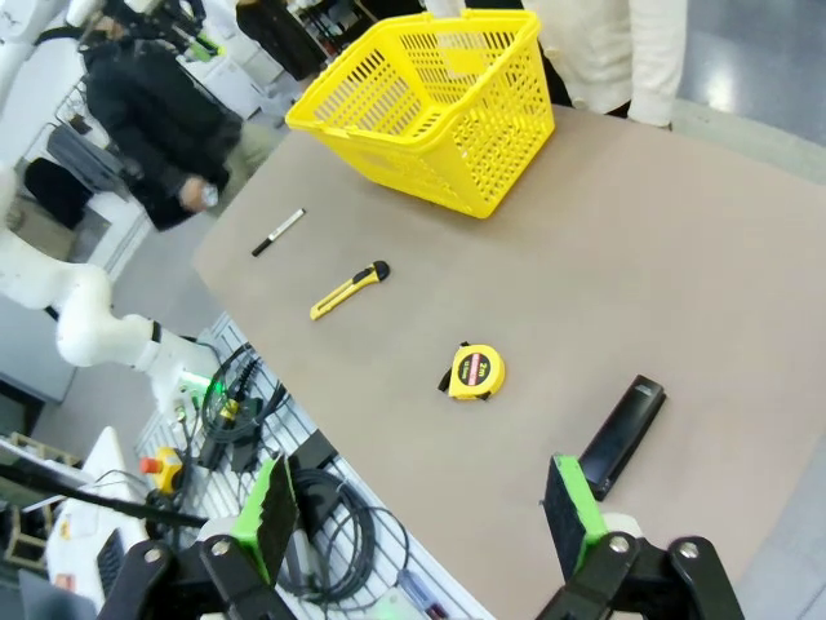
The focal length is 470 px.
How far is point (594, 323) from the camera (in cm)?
47.7
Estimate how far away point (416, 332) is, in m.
0.597
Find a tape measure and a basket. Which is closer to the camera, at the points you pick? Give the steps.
Tape measure: pixel (474, 375), depth: about 50.0 cm
Basket: pixel (417, 115), depth: about 79.4 cm
Compare the depths: 50.0 < 79.4
Answer: tape measure
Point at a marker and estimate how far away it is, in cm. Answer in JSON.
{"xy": [279, 231], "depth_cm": 87.7}
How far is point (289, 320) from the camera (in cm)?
74.2
